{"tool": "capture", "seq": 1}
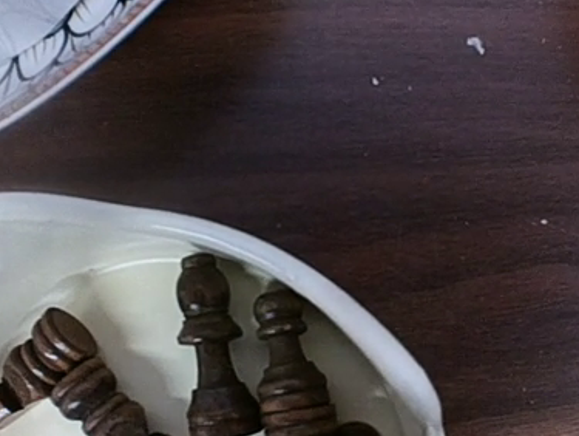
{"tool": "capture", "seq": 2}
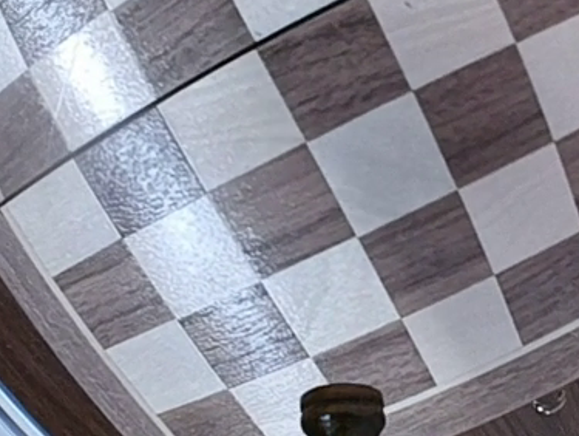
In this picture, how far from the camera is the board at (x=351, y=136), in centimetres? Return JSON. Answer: {"value_cm": 13.4}
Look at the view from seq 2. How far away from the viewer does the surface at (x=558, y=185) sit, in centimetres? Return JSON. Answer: {"value_cm": 13.4}
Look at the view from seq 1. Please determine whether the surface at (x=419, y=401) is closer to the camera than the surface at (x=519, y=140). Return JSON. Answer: {"value": true}
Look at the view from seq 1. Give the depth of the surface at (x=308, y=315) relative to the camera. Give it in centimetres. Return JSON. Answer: {"value_cm": 12.2}
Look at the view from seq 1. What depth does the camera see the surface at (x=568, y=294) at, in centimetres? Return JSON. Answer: {"value_cm": 12.7}
